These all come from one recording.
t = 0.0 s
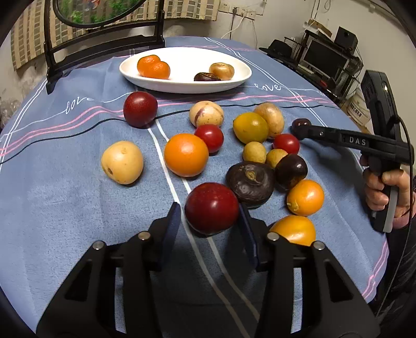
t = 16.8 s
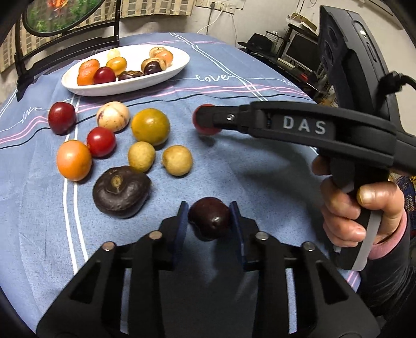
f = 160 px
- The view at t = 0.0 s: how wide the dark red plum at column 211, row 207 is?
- The dark red plum at column 211, row 207 measures 37 millimeters across.
